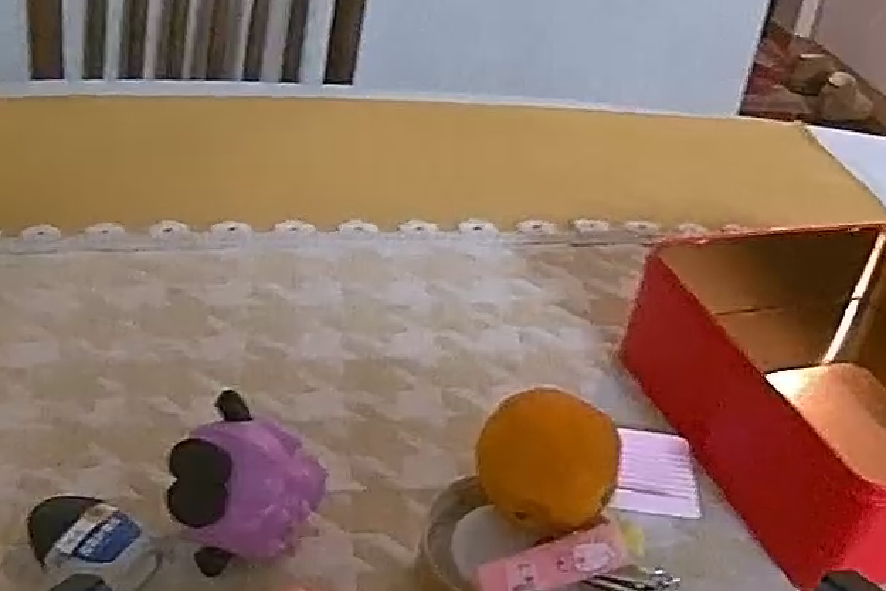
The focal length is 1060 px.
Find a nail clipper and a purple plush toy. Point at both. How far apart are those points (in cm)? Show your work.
Nail clipper: at (637, 588), depth ≈ 37.0 cm
Purple plush toy: at (251, 493), depth ≈ 36.8 cm
Difference across the image ≈ 14.1 cm
Depth difference = 37.0 - 36.8 = 0.2 cm
Straight-line distance = sqrt(difference across the image^2 + depth difference^2) = sqrt(14.1^2 + 0.2^2) = 14.1 cm
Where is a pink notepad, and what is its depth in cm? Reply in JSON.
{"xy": [658, 475], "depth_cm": 46.1}
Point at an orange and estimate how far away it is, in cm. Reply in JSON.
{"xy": [545, 461], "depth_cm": 37.1}
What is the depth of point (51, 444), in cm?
42.1
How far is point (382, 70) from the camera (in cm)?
145.5
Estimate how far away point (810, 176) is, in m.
0.755
